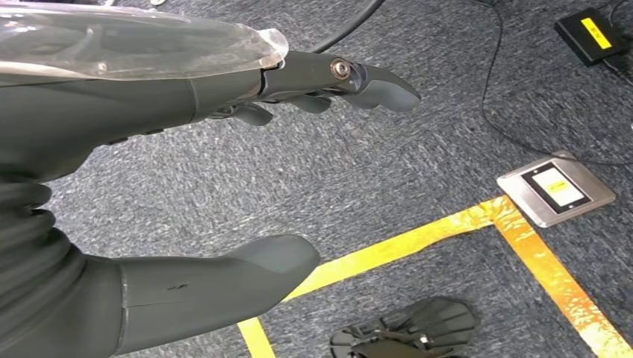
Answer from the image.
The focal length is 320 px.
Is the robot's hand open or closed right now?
Open
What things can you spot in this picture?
Robot hand, carpet, yellow tape, metal floor plate, cables, black box, dark foot-like object
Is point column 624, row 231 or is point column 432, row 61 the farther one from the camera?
point column 432, row 61
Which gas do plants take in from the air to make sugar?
Carbon dioxide
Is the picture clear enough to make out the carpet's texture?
Yes, the scene is well lit and the carpet's speckled texture is visible, though the image is a little soft.
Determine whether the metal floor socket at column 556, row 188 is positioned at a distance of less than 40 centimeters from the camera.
Nope.
